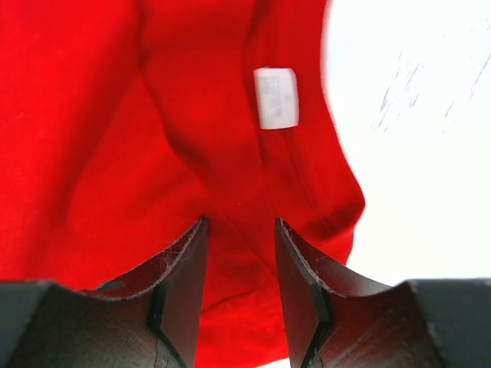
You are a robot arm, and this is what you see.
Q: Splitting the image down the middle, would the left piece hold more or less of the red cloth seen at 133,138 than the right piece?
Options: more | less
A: more
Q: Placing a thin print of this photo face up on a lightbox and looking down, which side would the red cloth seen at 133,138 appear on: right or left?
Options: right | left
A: left
